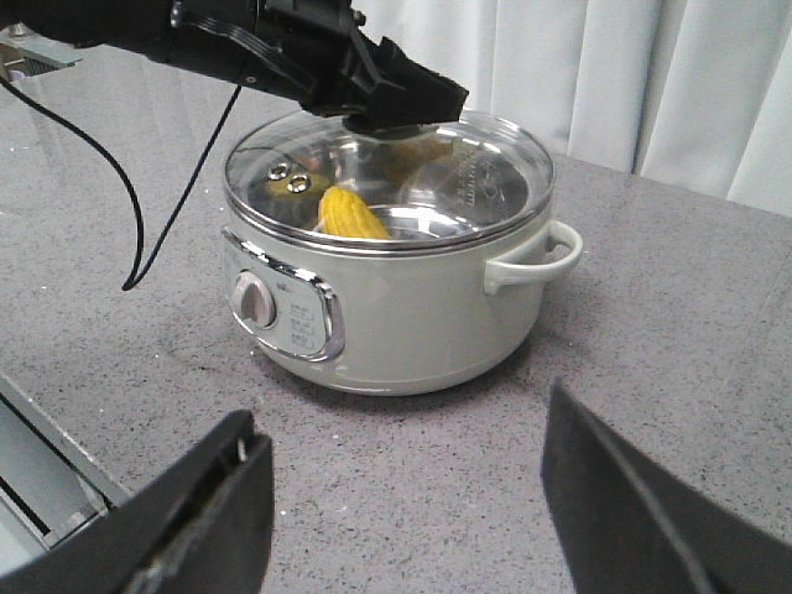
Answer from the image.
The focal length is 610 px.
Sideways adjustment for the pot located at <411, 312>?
0.007 meters to the right
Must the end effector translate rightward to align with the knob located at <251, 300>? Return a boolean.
False
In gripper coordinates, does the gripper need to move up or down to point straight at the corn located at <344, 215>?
Down
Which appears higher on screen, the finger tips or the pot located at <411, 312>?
The pot located at <411, 312>
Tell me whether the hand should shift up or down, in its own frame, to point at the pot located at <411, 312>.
Down
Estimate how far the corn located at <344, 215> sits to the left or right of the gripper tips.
0.043 meters to the left
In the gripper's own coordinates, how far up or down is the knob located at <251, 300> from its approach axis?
0.078 meters down
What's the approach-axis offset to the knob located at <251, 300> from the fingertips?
0.267 meters
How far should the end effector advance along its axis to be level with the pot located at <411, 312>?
0.245 meters
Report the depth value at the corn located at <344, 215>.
0.474 meters
